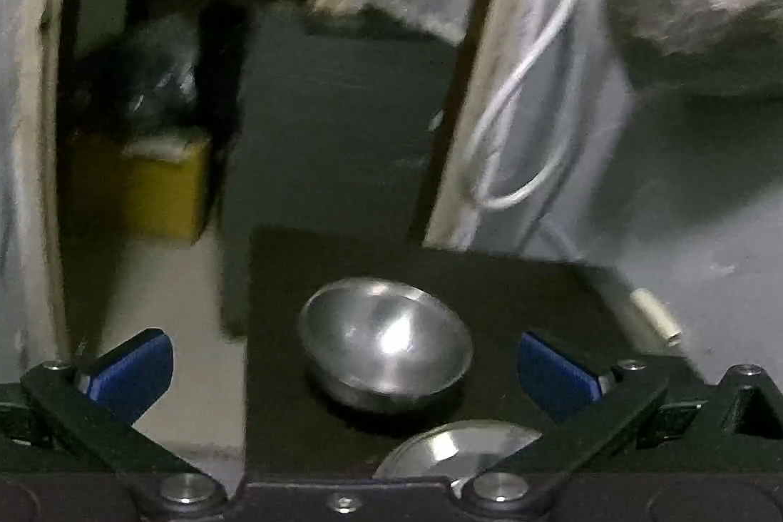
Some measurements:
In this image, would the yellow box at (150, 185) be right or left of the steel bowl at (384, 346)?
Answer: left
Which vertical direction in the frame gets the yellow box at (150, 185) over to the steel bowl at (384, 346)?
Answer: down
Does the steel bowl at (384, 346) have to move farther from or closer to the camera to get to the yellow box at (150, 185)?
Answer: farther
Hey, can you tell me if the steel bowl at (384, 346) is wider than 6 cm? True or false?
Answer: true
